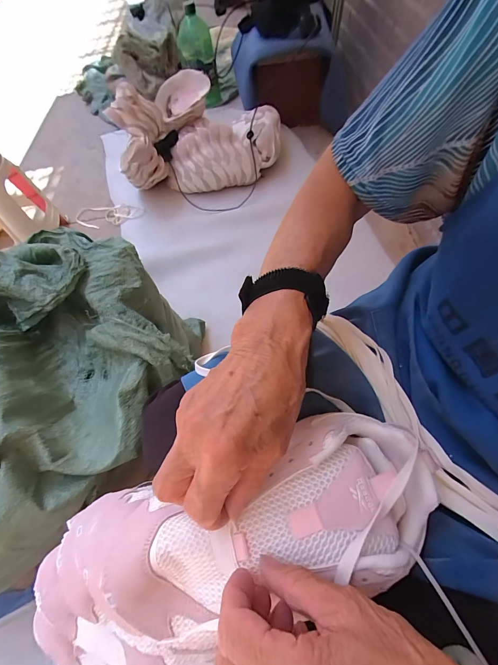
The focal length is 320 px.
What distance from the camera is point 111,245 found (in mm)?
585

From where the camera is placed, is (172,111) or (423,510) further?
(172,111)

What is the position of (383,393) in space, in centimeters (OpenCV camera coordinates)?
(13.0, 6.0, 31.0)

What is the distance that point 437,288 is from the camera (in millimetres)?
289

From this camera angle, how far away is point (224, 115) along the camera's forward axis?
1.677 meters

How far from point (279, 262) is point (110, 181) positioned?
1.349m

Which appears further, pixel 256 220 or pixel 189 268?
pixel 256 220

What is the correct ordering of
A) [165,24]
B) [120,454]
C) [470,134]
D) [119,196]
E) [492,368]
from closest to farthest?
[470,134], [492,368], [120,454], [119,196], [165,24]

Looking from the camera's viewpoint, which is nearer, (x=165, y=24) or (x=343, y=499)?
(x=343, y=499)

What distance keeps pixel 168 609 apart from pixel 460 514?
0.234 meters

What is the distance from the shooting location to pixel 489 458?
0.248 metres

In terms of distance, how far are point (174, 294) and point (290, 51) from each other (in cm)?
102.5

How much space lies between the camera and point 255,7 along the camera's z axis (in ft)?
4.536

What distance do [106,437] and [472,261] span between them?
0.431m

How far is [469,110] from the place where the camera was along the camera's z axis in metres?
0.219

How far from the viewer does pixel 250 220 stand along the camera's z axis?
1.138 metres

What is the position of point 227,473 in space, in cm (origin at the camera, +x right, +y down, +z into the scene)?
(-1.2, 7.6, 16.6)

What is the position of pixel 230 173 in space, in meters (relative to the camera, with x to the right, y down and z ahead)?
(-0.072, -0.580, 1.204)

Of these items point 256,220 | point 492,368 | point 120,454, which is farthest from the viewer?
point 256,220

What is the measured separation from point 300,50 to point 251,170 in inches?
18.31

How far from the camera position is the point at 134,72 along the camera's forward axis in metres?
1.808

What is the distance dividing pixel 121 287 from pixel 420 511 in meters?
0.507

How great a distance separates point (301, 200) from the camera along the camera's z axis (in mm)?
280
